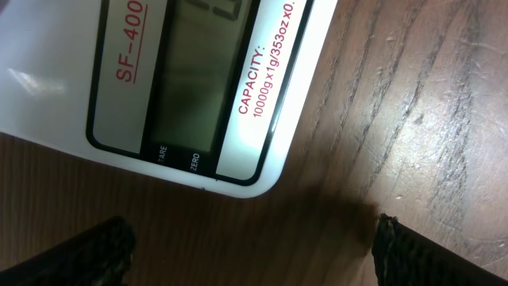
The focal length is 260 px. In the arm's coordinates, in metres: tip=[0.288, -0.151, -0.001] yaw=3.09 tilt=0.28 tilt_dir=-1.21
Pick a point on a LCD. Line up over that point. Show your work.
LCD: at (200, 59)
Spot straight below the gripper: (256, 220)
Offset right in the image ≈ -0.015 m
Offset up in the image ≈ 0.061 m
Image right, in the arm's axes = (cos(yaw), sin(yaw)) = (cos(3.09), sin(3.09)) = (-0.999, 0.052)
Image up, in the arm's axes = (-sin(yaw), cos(yaw)) = (-0.052, -0.999)
Move = offset right × image right + offset up × image up = -0.015 × (-0.999, 0.052) + 0.061 × (-0.052, -0.999) = (0.012, -0.062) m
Target = tip + move = (0.288, -0.151) + (0.012, -0.062) = (0.300, -0.213) m
Distance to move = √(0.012² + (-0.062)²) = 0.063 m
Lined up before moving (within 0.02 m)? 0.063 ≥ 0.02, so no
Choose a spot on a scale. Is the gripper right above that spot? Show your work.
Scale: at (154, 86)
Spot straight below the gripper: (256, 220)
Offset right in the image ≈ -0.029 m
Offset up in the image ≈ 0.054 m
Image right, in the arm's axes = (cos(yaw), sin(yaw)) = (cos(3.09), sin(3.09)) = (-0.999, 0.052)
Image up, in the arm's axes = (-sin(yaw), cos(yaw)) = (-0.052, -0.999)
Move = offset right × image right + offset up × image up = -0.029 × (-0.999, 0.052) + 0.054 × (-0.052, -0.999) = (0.026, -0.055) m
Target = tip + move = (0.288, -0.151) + (0.026, -0.055) = (0.314, -0.206) m
Distance to move = √(0.026² + (-0.055)²) = 0.061 m
Lined up (within 0.02 m)? 0.061 ≥ 0.02, so no
